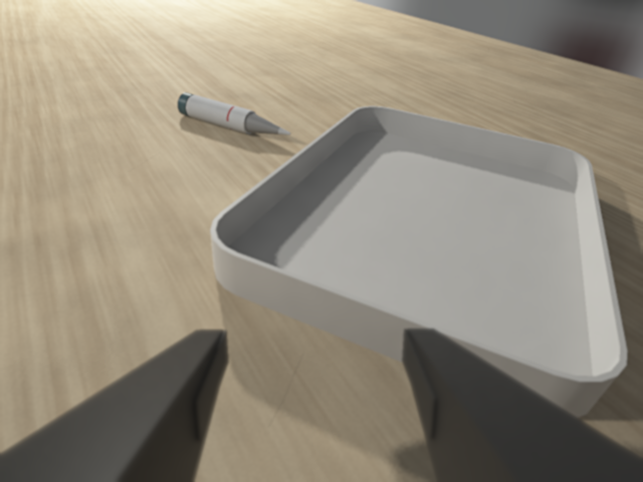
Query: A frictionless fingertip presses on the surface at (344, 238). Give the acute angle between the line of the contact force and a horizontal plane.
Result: 90°
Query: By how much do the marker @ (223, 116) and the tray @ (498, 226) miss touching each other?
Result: 31 mm
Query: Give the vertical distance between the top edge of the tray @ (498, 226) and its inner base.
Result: 19 mm
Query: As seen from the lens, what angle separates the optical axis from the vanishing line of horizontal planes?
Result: 36°
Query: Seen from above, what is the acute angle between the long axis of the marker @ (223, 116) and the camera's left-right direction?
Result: 27°
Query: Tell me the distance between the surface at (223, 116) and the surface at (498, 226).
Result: 201 mm
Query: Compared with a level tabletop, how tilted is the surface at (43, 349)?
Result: 0°
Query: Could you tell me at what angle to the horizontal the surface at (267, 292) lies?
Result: 90°
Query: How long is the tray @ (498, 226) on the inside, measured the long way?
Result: 204 mm
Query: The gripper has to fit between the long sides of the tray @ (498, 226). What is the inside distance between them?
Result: 156 mm
